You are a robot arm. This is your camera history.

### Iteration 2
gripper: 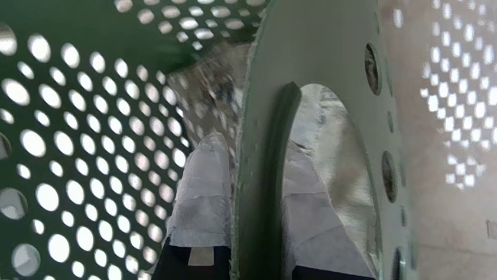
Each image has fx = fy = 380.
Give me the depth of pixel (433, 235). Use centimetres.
45.4

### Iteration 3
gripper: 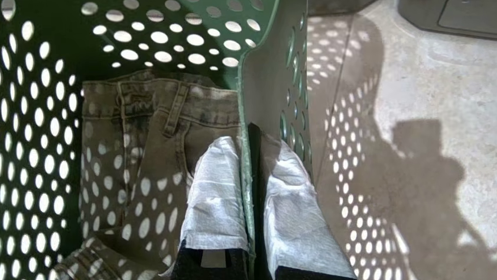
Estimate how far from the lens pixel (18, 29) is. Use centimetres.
20.8
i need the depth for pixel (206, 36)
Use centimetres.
27.7
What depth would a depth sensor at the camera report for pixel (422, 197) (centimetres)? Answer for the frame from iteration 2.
44.3
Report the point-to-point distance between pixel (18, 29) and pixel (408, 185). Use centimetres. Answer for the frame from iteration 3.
52.4
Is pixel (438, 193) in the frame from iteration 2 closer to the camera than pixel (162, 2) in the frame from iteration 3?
no
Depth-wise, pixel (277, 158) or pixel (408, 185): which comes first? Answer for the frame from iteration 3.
pixel (277, 158)
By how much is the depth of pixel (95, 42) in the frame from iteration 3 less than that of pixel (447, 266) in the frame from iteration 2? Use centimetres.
19.3
